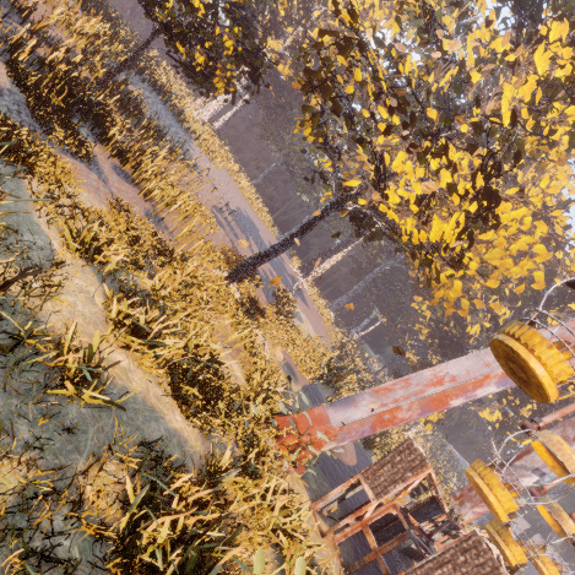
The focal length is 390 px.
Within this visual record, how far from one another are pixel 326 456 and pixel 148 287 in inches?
443

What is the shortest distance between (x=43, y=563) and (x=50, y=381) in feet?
8.59

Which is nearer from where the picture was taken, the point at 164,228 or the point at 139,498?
the point at 139,498

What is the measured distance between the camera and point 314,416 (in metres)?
14.1

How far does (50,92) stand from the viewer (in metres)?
15.1

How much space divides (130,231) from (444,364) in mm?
12182

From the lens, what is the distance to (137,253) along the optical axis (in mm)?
12650

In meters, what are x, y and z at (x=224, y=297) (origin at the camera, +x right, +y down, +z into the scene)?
(-2.85, 0.49, 17.53)

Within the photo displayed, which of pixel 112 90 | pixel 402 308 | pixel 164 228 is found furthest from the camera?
pixel 402 308

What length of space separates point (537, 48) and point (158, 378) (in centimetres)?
1740

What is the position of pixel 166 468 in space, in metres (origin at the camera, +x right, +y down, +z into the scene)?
(-2.27, 3.40, 6.97)

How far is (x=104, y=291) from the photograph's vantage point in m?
9.56

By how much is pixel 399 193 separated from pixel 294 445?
10.6 m

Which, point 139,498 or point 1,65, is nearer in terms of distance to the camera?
point 139,498

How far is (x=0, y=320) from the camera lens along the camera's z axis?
5864mm

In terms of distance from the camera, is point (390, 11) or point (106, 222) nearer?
point (106, 222)

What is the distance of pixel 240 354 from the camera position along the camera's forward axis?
49.1ft

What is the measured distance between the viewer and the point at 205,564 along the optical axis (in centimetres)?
596

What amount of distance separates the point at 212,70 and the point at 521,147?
1382 centimetres

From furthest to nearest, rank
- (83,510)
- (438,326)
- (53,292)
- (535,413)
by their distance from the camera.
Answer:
1. (438,326)
2. (535,413)
3. (53,292)
4. (83,510)

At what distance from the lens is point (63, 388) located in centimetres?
634

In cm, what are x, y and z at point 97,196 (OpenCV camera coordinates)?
(-651, -306, 1328)

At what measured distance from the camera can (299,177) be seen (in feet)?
241
